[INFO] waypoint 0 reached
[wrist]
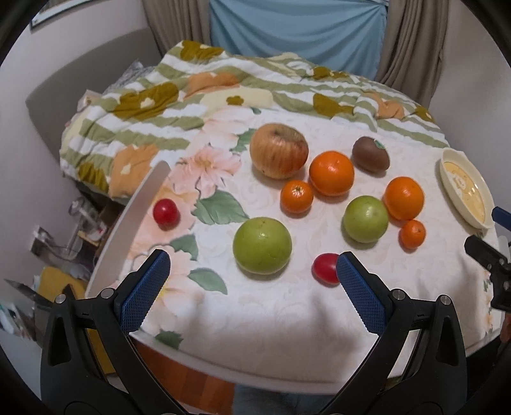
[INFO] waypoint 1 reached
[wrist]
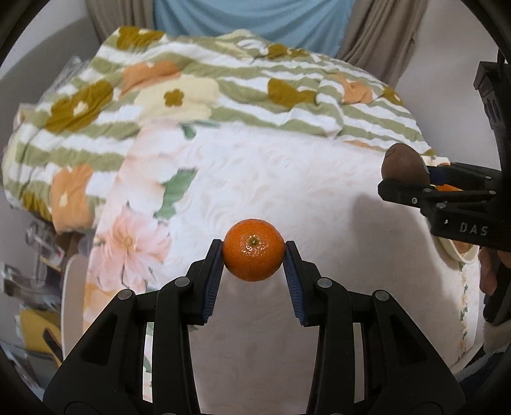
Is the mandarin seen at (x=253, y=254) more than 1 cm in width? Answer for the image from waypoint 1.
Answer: yes
